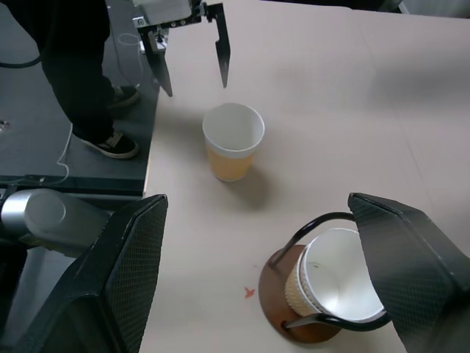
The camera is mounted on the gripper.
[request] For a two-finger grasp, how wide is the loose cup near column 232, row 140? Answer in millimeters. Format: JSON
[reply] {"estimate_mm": 64}
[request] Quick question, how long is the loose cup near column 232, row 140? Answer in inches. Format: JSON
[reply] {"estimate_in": 3.7}
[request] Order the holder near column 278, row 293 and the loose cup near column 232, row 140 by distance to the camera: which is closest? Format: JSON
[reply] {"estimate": "holder"}
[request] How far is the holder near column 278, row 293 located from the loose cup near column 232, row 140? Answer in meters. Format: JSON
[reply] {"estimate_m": 0.196}
